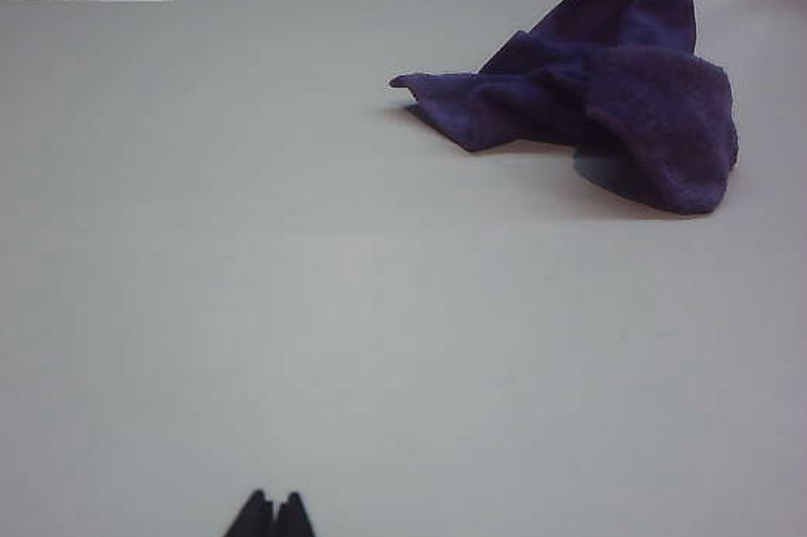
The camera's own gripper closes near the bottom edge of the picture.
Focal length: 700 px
Input: how far do I still have to push forward to be even with the purple cloth at pixel (606,91)
Answer in mm. Answer in a sentence.
Output: Along the tool axis, the purple cloth at pixel (606,91) sits beyond the tool tip by 282 mm.
Input: To get my fingers lined up with the purple cloth at pixel (606,91), which way and how far do I move sideways, in mm? Answer in a sentence.
Output: Measured sideways from the fingers, the position of the purple cloth at pixel (606,91) is 135 mm right.
